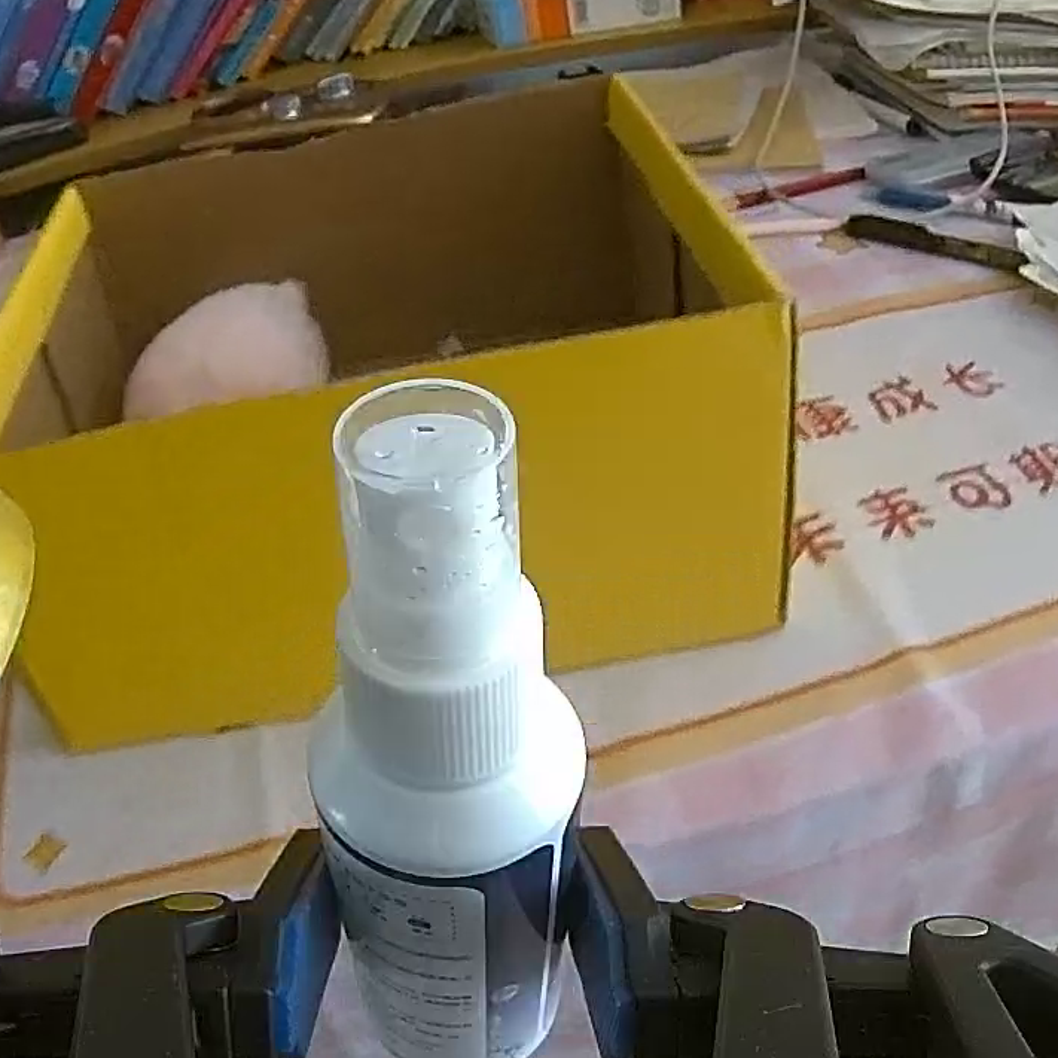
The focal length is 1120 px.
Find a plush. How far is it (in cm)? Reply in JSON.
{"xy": [250, 340], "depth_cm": 39.9}
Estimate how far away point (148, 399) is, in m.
0.396
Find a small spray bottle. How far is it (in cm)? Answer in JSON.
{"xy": [450, 756], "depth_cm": 10.3}
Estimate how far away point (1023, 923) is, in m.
0.382
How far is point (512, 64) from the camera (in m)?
0.738
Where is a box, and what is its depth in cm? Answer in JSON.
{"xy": [540, 232], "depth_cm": 46.6}
